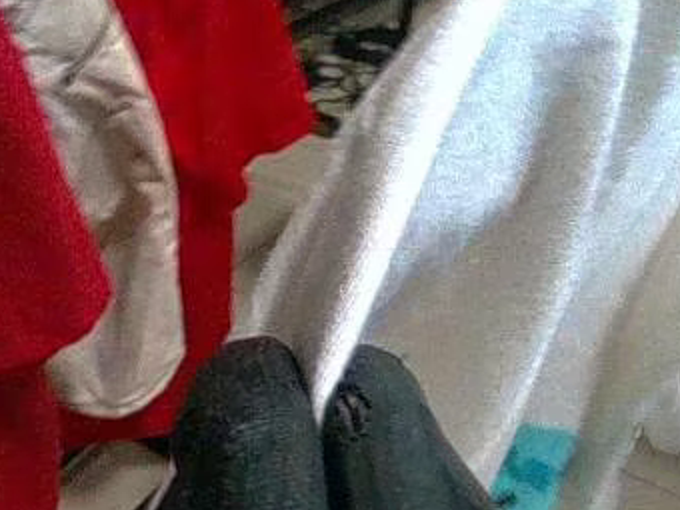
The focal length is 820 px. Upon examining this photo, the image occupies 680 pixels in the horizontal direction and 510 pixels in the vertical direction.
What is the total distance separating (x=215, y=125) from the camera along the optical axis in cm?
71.9

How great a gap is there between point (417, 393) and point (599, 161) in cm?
6.4

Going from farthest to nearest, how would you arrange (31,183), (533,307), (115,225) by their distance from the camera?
(115,225)
(31,183)
(533,307)

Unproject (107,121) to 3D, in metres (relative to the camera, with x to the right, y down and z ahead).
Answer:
(-0.171, -0.098, 0.588)

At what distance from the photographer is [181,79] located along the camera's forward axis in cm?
70.1

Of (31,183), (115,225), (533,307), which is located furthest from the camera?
(115,225)

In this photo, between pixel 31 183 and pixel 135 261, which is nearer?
pixel 31 183

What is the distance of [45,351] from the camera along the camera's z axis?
52.0 centimetres

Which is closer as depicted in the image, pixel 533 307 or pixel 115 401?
pixel 533 307

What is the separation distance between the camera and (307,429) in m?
0.073

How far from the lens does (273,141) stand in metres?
0.765

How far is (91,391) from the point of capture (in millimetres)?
721

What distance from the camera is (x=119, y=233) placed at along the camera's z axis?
66.4cm

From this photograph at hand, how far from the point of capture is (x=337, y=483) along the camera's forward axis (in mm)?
72

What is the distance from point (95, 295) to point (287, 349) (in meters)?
0.470

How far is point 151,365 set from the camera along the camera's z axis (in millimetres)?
739

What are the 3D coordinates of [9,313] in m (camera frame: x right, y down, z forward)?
(-0.213, 0.037, 0.501)

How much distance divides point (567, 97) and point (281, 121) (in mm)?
651

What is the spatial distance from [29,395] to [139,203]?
0.570ft

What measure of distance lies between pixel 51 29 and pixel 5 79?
9.7cm

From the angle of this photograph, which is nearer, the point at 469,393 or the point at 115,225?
the point at 469,393

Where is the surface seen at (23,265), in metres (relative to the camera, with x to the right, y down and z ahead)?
(-0.199, 0.006, 0.491)
